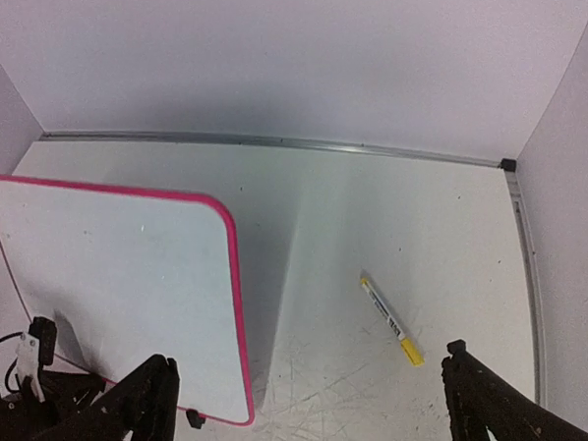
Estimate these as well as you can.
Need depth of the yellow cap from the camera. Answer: Approximately 39.1 centimeters.
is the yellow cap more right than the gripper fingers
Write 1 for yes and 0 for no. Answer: 1
